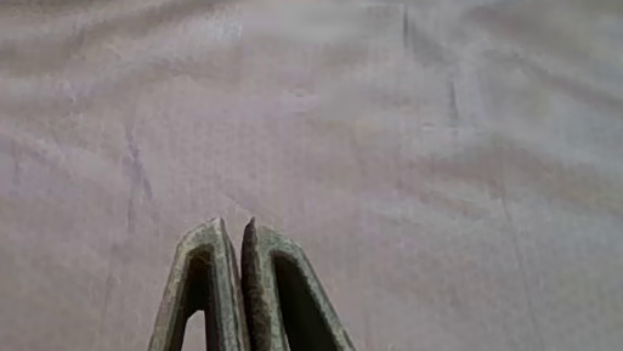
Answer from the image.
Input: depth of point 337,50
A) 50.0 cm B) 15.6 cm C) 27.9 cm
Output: A)
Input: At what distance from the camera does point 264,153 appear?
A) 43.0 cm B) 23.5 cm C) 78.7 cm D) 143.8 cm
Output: A)
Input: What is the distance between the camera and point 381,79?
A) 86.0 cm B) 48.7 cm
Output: B)
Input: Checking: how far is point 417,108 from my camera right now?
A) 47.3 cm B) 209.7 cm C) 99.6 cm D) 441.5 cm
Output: A)
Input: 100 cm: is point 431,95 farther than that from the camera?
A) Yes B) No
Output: B)
